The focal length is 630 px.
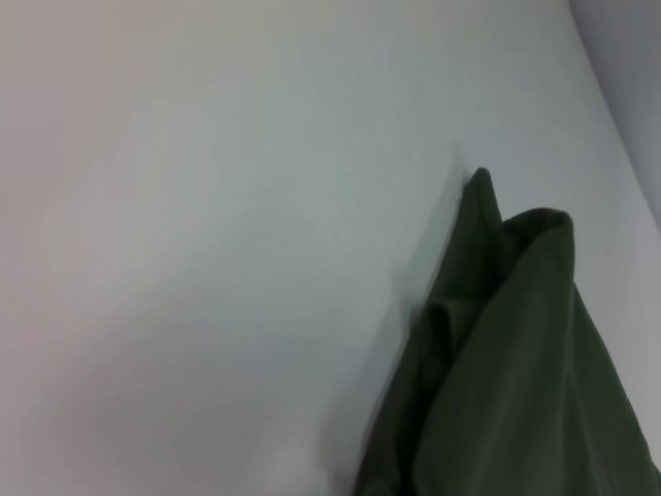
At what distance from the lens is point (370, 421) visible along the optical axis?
0.703 ft

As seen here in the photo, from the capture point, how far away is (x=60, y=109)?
0.482ft

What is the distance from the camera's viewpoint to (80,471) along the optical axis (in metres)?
0.127

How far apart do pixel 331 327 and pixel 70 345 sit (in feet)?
0.315

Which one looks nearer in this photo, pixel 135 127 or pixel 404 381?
pixel 135 127

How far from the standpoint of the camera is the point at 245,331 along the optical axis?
0.580ft

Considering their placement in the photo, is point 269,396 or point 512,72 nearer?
point 269,396

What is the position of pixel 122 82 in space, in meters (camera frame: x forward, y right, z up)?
(0.165, -0.052, 0.044)

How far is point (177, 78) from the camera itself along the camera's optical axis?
182mm

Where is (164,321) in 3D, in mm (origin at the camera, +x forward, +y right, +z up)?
(155, -39, -17)

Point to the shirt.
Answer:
(516, 352)

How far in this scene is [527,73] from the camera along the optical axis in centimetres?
53.8

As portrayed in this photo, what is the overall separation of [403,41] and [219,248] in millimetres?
204

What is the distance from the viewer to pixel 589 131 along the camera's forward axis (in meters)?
0.704

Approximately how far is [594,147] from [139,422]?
0.675 meters

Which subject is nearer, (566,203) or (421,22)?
(421,22)

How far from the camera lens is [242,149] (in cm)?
19.7

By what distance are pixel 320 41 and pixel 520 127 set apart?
0.856 ft
